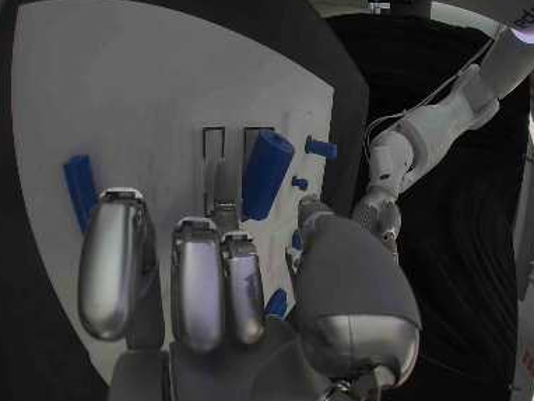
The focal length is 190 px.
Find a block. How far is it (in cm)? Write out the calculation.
Location: (263, 171)
Edges: (245, 169), (281, 183)
Apparent size = √((281 − 245)² + (183 − 169)²) = 39 px
True size ≈ 3.1 cm
Depth = focal length × true size ÷ apparent size = 190 × 3.1 ÷ 39 = 15.1 cm
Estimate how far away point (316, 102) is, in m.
0.259
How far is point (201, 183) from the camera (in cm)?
13.4
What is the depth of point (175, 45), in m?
0.097
